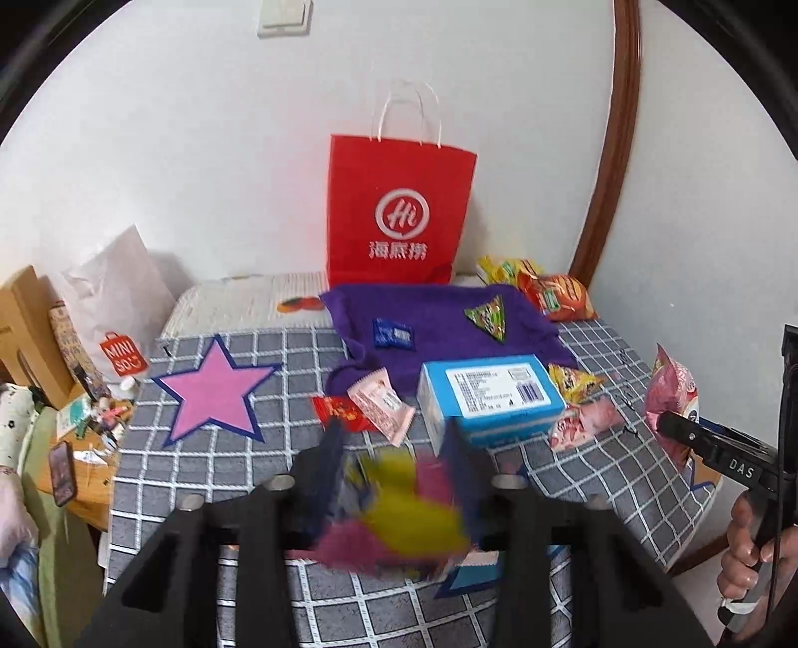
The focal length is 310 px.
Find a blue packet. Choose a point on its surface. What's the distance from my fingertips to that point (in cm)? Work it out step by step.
Where the fingertips would meet: pixel (393, 426), depth ≈ 13.1 cm
Blue packet: pixel (389, 334), depth ≈ 42.2 cm
Ahead = object depth - fingertip depth = 42.2 - 13.1 = 29.1 cm
Right of the fingertips ≈ -0.6 cm
Down from the fingertips ≈ -5.2 cm
Distance = √(ahead² + right² + down²) = √(29.1² + (-0.6)² + (-5.2)²) = 29.6 cm
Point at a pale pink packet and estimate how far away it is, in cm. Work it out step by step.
Pixel: (372, 395)
Opposite edges: (363, 378), (407, 430)
Apparent span = √((407 - 363)² + (430 - 378)²) = 68 px
Physical span ≈ 7.3 cm
Distance = focal length · physical span / apparent span = 310 · 7.3 / 68 = 33.3 cm
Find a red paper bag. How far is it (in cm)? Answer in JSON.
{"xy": [397, 196], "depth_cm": 42.4}
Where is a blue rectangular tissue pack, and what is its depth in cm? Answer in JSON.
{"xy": [508, 399], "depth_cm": 30.4}
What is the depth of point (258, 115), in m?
0.368
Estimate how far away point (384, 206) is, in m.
0.430
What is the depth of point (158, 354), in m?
0.350
